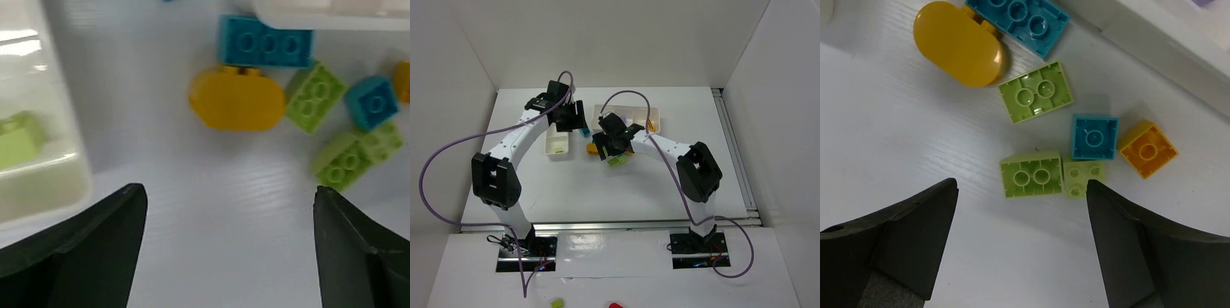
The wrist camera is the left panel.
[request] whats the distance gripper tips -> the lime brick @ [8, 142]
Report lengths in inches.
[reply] 6.3 in
